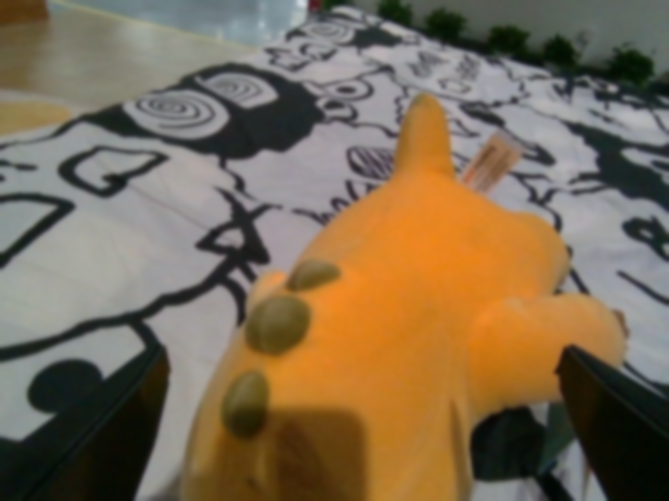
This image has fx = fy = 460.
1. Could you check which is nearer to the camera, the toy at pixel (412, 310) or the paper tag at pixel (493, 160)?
The toy.
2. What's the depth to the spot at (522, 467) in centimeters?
24.4 cm.
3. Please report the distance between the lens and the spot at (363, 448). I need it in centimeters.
13.2 cm.
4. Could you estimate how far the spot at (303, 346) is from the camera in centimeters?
13.9 cm.
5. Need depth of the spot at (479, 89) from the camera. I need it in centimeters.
88.1 cm.
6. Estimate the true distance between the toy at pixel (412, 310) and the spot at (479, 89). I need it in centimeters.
82.7 cm.
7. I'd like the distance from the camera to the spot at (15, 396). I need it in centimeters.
21.5 cm.
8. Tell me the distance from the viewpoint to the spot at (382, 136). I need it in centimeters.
61.0 cm.
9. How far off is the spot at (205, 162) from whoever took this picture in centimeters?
44.4 cm.
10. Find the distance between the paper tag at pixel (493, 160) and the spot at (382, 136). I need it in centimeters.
36.1 cm.
